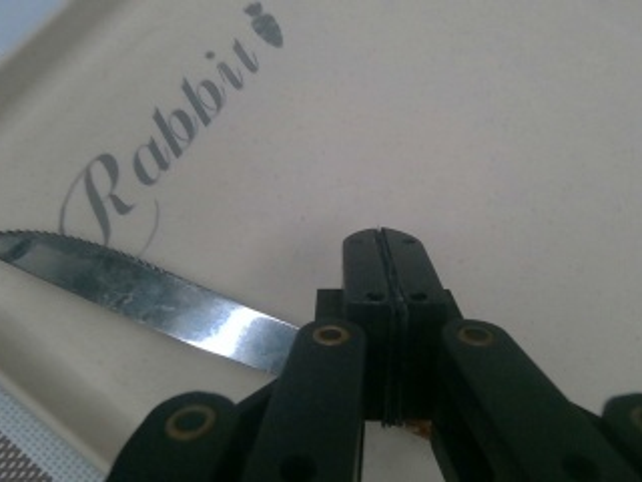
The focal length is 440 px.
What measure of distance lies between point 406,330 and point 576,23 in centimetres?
13.9

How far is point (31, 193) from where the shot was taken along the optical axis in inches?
5.17

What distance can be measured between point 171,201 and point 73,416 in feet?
0.201

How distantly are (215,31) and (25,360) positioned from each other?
11.4 cm

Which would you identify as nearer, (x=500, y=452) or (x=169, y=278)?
(x=500, y=452)

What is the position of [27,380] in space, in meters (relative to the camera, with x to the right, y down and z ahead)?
(-0.072, 0.034, 0.108)

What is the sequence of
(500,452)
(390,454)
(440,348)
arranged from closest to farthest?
(500,452)
(440,348)
(390,454)

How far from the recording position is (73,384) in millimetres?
113

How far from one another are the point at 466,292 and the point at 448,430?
0.059m

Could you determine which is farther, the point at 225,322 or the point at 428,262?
the point at 225,322

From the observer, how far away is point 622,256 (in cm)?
12.6

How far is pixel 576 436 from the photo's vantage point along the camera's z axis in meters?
0.050

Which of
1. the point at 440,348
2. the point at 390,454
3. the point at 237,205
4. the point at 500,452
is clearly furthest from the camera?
the point at 237,205

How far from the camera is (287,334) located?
11.7 centimetres

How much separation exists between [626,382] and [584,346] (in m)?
0.014

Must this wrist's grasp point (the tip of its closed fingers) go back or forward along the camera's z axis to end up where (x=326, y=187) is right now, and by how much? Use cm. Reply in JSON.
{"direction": "forward", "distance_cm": 1.9}

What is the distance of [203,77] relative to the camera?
14.2 centimetres

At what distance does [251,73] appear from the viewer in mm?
143

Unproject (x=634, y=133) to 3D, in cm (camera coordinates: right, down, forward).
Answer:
(10.2, -3.5, 13.7)

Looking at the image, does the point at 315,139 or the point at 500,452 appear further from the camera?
the point at 315,139

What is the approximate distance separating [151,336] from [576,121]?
0.146m

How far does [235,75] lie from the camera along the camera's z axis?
0.468 ft

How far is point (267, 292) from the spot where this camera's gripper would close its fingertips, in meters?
0.030

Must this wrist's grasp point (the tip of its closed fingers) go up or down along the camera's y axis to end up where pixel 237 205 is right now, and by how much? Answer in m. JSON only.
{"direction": "up", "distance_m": 0.018}

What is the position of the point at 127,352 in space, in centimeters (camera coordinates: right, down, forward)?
(-5.2, 3.0, 11.9)

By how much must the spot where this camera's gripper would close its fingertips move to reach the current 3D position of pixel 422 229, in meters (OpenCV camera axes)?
(0.017, -0.011, 0.015)

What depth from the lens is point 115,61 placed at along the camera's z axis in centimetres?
14.4
